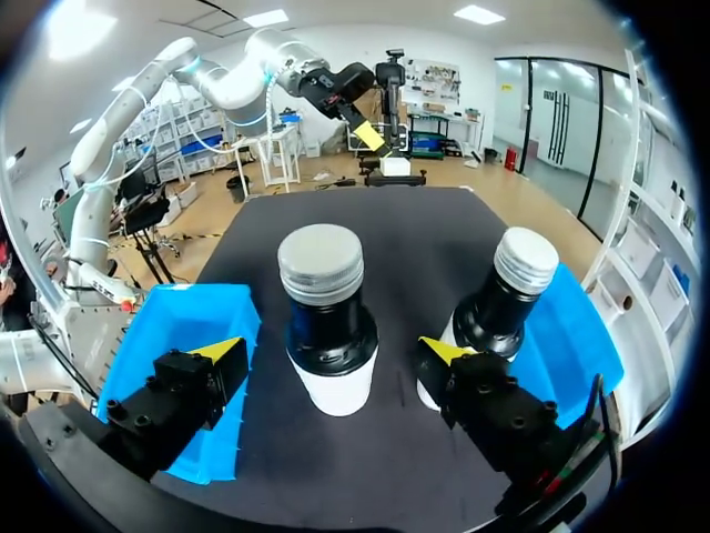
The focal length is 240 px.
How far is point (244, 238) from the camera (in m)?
0.478
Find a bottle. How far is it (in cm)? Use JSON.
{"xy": [331, 332], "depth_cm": 11.6}
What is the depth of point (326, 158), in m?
3.519
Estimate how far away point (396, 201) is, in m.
0.577
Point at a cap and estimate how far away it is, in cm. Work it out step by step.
Location: (322, 265)
Edges: (280, 270), (361, 259)
Size in the image = √((361 - 280)² + (270 - 259)²) = 82 px
Physical size ≈ 3.6 cm
Depth = focal length × physical size / size in the image = 240 × 3.6 / 82 = 10.5 cm
